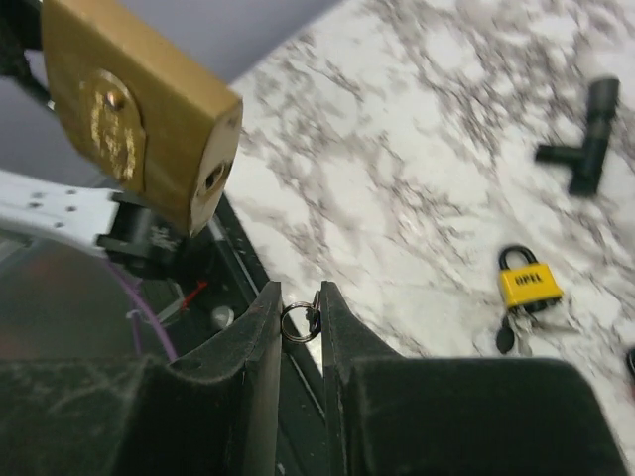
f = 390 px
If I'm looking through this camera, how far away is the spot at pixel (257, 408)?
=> 7.3 cm
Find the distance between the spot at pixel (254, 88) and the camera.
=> 59.6 cm
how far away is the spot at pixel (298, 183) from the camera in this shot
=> 50.7 cm
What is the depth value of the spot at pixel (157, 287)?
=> 52.3 cm
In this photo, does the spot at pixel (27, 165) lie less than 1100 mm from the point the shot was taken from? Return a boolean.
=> true
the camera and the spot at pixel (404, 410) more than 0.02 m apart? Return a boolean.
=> true
